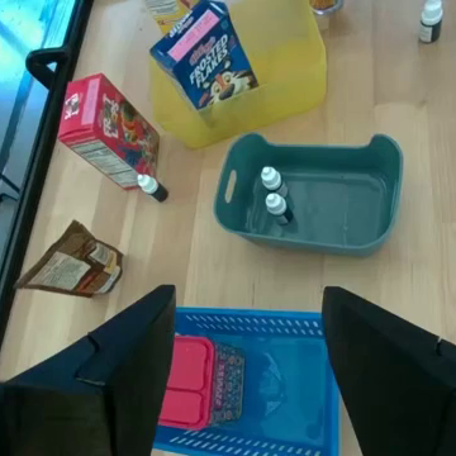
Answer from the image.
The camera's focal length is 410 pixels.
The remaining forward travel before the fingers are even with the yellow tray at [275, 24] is 42.9 centimeters.
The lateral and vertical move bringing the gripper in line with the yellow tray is 6.4 centimeters right and 12.0 centimeters up.
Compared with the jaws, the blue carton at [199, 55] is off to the left.
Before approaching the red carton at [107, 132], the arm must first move 11.5 centimeters left and 0.9 centimeters up.
